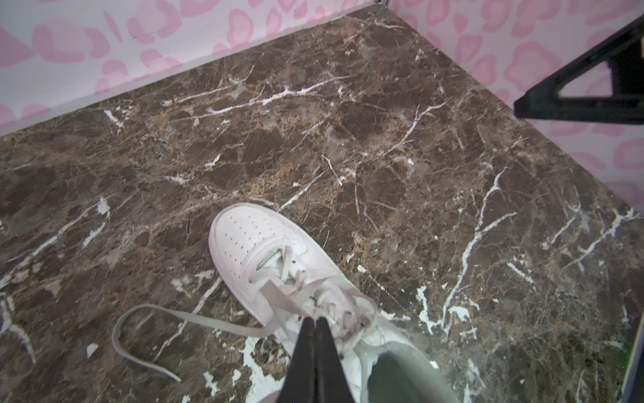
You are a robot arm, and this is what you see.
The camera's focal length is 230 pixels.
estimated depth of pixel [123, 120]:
0.321 meters
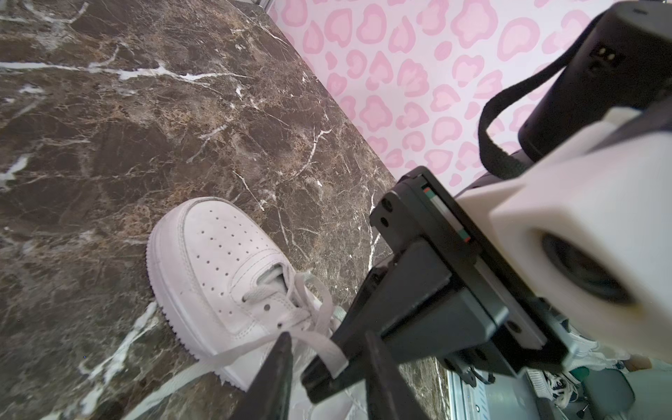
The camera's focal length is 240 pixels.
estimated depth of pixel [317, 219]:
0.341 meters
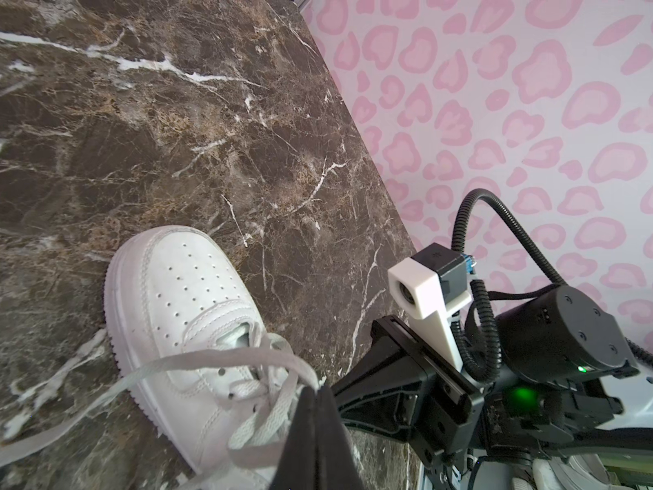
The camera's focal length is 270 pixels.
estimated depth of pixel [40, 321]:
0.151 meters
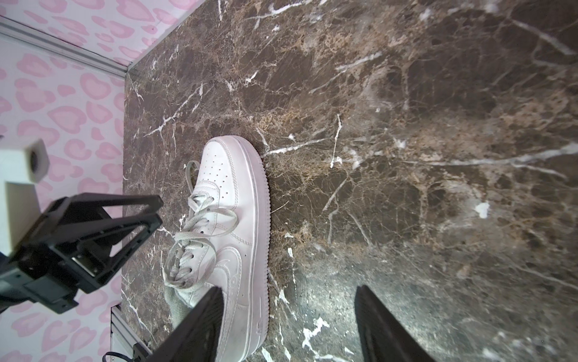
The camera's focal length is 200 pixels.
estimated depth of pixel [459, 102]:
0.164 meters
